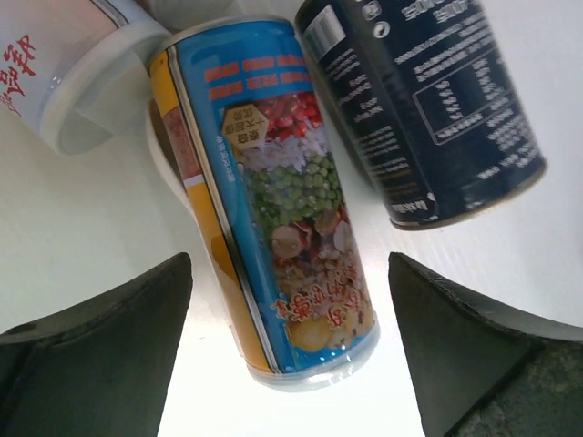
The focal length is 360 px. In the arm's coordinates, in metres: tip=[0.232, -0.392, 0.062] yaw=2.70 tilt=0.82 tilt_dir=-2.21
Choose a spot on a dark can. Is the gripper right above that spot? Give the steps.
Dark can: pixel (428, 109)
Spot straight below the gripper: (288, 263)
Offset right in the picture: about 0.050 m
Offset up in the picture: about 0.060 m
Picture right, in the arm's axes = (cos(yaw), sin(yaw)) = (cos(2.70), sin(2.70)) = (-0.904, 0.427)
Picture up, in the arm's axes = (-sin(yaw), cos(yaw)) = (-0.427, -0.904)
Move = offset right * picture right + offset up * picture up = 0.050 * (-0.904, 0.427) + 0.060 * (-0.427, -0.904) = (-0.071, -0.033) m
Target = tip + move = (0.232, -0.392) + (-0.071, -0.033) = (0.161, -0.425) m
Distance to move = sqrt((-0.071)^2 + (-0.033)^2) = 0.078 m
Lined up (within 0.02 m)? 0.078 >= 0.02, so no
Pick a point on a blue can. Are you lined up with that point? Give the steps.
Blue can: pixel (282, 200)
Spot straight below the gripper: (288, 263)
Offset right in the picture: about -0.005 m
Offset up in the picture: about 0.026 m
Picture right, in the arm's axes = (cos(yaw), sin(yaw)) = (cos(2.70), sin(2.70)) = (-0.904, 0.427)
Picture up, in the arm's axes = (-sin(yaw), cos(yaw)) = (-0.427, -0.904)
Move = offset right * picture right + offset up * picture up = -0.005 * (-0.904, 0.427) + 0.026 * (-0.427, -0.904) = (-0.007, -0.026) m
Target = tip + move = (0.232, -0.392) + (-0.007, -0.026) = (0.225, -0.418) m
Distance to move = sqrt((-0.007)^2 + (-0.026)^2) = 0.027 m
Lined up (within 0.02 m)? 0.027 >= 0.02, so no
